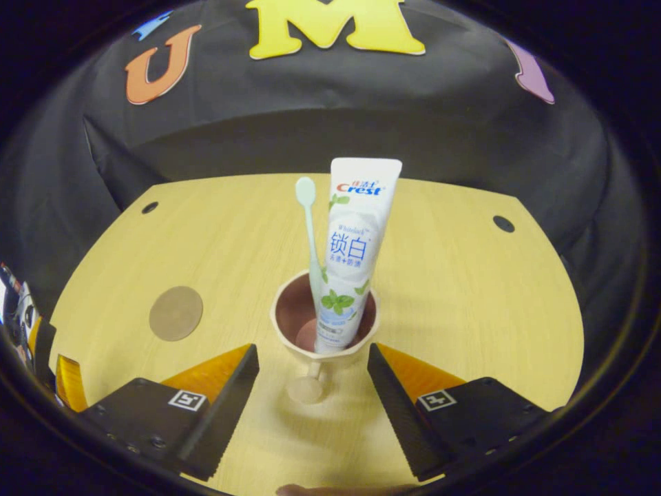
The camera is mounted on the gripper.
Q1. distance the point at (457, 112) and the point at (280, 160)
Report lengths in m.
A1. Looks like 0.424 m.

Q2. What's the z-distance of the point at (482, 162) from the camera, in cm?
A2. That's 39.1 cm.

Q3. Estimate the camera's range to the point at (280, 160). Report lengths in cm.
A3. Estimated at 47.8 cm.

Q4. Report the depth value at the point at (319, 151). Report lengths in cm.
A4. Somewhere near 45.7 cm.

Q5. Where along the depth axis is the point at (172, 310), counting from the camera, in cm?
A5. The depth is 23.8 cm.

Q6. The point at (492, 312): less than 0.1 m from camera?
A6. No.

